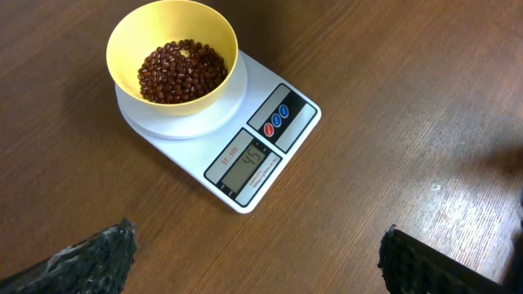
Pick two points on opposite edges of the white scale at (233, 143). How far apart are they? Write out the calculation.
Actual size ≈ 15.2 cm
Opposite edges: (174, 161), (252, 59)
Size in the image = √((252 - 174)² + (161 - 59)²) = 128 px
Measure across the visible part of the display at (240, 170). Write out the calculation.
Actual size ≈ 5.1 cm
Opposite edges: (228, 187), (258, 149)
Size in the image = √((258 - 228)² + (187 - 149)²) = 48 px
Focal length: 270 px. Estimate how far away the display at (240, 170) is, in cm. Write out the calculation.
Depth = focal length × actual size / size in the image = 270 × 5.1 / 48 = 28.7 cm
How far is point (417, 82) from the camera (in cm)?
35.3
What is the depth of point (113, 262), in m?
0.082
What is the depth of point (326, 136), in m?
0.319
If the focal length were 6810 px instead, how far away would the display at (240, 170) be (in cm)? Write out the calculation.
Depth = focal length × actual size / size in the image = 6810 × 5.1 / 48 = 723.6 cm
